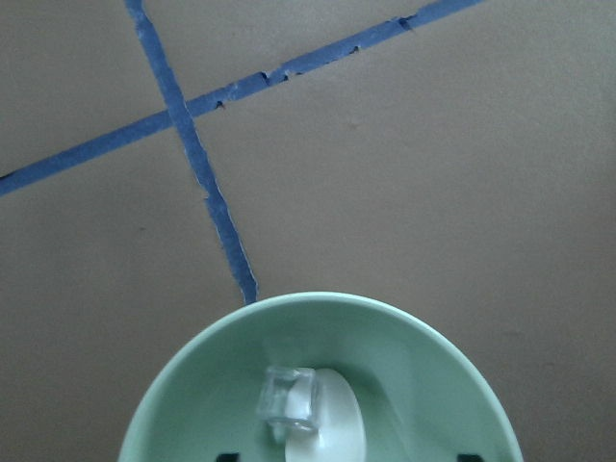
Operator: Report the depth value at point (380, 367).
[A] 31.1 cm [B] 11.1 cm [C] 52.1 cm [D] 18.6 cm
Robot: D
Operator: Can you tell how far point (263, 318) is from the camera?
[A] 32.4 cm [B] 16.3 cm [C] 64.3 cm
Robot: B
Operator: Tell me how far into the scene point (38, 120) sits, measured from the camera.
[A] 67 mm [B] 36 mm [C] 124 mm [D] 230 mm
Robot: D
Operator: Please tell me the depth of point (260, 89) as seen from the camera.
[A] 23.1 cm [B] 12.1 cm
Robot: A
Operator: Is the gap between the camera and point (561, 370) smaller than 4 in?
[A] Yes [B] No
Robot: B
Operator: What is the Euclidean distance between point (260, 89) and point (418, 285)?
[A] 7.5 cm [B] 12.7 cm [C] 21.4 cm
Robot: B
